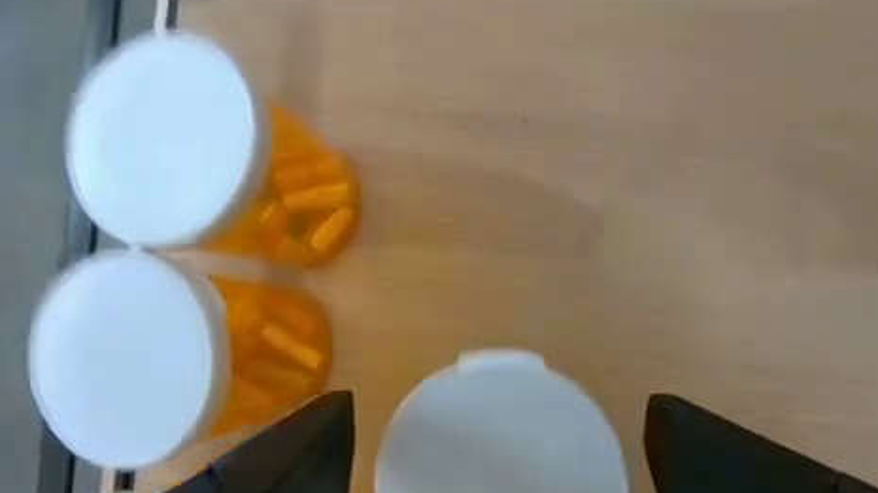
* **Wrist camera up/down from the gripper axis toward the white cap located at <127, 331>:** up
* **lateral move to align with the white cap located at <127, 331> (inches; count right as positive):** -2.9
* **the white cap located at <127, 331> depth value (inches):** 4.6
